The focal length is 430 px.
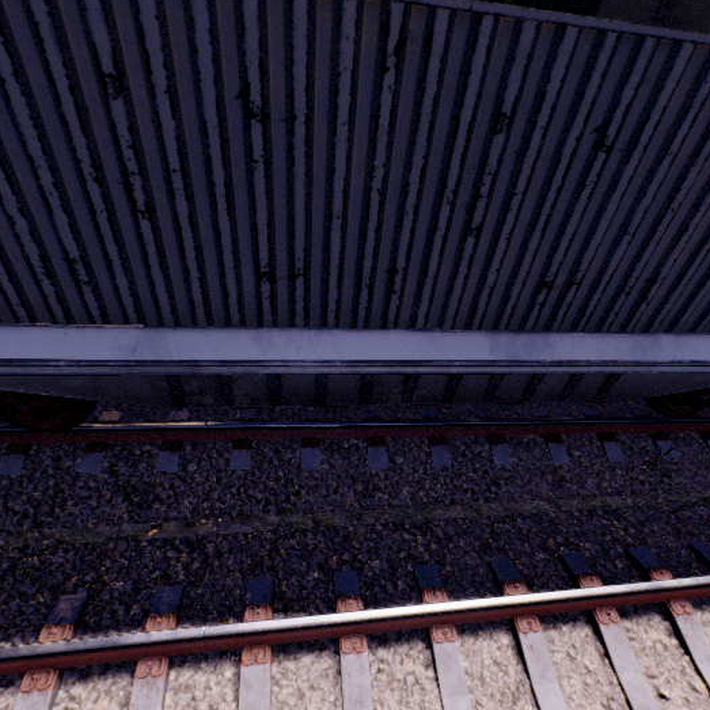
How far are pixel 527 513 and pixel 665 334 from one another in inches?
95.1

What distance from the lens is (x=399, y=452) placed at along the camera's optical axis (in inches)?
203

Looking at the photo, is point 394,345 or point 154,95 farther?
point 394,345

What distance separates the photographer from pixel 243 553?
416 centimetres

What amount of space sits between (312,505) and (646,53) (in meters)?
4.65

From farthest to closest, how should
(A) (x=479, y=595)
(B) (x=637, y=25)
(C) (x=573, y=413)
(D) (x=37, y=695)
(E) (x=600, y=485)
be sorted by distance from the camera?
(C) (x=573, y=413)
(E) (x=600, y=485)
(A) (x=479, y=595)
(D) (x=37, y=695)
(B) (x=637, y=25)

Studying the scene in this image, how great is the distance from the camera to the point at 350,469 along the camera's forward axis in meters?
4.95

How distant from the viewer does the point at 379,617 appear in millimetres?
3456

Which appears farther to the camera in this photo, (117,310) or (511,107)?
(117,310)

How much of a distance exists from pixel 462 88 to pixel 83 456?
16.2 ft

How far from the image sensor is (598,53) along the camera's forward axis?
2867 mm

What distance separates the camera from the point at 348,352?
4051 millimetres

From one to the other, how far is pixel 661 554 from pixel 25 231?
648 cm

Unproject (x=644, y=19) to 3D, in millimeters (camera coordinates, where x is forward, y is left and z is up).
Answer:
(6575, -4327, 4985)

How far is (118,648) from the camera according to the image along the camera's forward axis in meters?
3.26

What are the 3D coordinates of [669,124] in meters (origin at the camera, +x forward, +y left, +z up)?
(3.22, -2.33, 1.70)

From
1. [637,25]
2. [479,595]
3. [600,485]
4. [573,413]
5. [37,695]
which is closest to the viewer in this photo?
[637,25]

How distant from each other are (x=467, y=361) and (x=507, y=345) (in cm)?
43

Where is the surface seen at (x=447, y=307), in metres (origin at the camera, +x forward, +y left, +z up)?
(4.03, -0.86, 0.43)

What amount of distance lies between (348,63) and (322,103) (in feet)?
0.93

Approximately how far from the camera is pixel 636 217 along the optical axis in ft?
11.9

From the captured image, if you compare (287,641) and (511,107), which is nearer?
(511,107)

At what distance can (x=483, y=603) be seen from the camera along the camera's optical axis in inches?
142
